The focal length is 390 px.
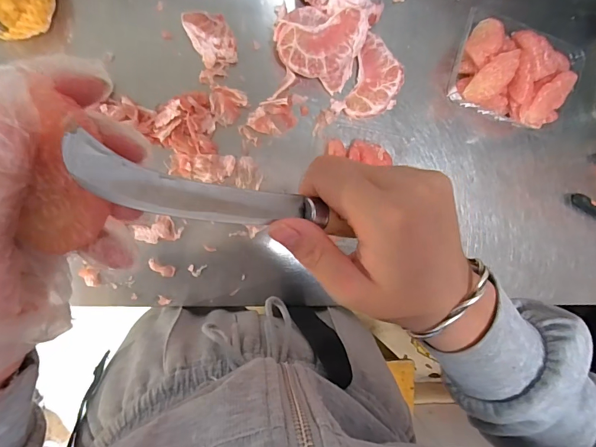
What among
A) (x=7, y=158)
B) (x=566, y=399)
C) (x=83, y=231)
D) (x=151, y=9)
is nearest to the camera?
(x=7, y=158)

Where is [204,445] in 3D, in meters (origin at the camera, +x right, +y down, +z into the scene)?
(-0.038, 0.090, 0.156)

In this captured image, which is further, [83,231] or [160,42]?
[160,42]

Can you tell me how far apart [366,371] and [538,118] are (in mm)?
392

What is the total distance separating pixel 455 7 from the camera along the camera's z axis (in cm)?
52.5

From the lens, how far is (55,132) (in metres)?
0.138

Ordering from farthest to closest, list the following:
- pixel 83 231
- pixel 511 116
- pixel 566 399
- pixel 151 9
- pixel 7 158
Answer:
1. pixel 511 116
2. pixel 151 9
3. pixel 566 399
4. pixel 83 231
5. pixel 7 158

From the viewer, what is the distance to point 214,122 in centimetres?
46.8

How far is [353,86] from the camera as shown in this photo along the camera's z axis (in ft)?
1.641

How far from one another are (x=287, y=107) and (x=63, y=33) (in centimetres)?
28.2

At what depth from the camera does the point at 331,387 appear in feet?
0.789

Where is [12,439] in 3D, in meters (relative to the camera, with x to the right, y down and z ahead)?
(-0.142, 0.107, 0.192)

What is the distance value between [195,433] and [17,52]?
49.6 cm

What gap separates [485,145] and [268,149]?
1.004 ft

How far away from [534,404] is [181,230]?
38.9cm

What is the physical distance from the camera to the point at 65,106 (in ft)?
0.450

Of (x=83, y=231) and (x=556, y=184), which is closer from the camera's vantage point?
(x=83, y=231)

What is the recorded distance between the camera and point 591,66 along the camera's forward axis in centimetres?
58.1

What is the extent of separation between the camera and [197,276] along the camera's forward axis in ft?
1.599

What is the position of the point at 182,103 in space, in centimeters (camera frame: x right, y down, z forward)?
(-13.4, -14.0, 44.8)

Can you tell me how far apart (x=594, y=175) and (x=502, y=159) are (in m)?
0.156

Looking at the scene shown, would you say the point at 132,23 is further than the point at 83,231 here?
Yes

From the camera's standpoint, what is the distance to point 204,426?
6.52 inches
